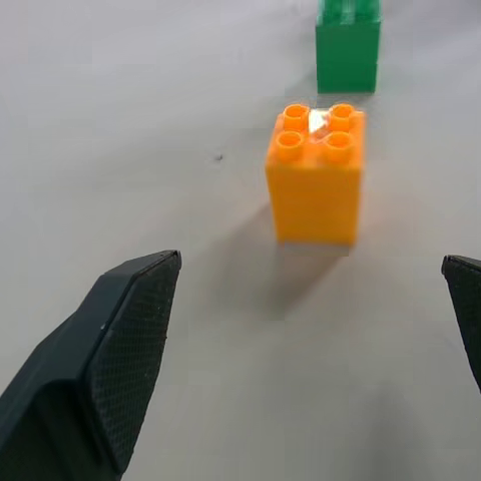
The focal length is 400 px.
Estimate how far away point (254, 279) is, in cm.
15.5
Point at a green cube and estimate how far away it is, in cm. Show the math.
Position in the image: (348, 39)
Opposite edges: (316, 47), (378, 47)
Span in the image = 378 - 316 = 62 px
True span ≈ 3.4 cm
Distance = focal length × true span / span in the image = 400 × 3.4 / 62 = 21.9 cm
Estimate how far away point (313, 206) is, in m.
0.15
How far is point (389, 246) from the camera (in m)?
0.15
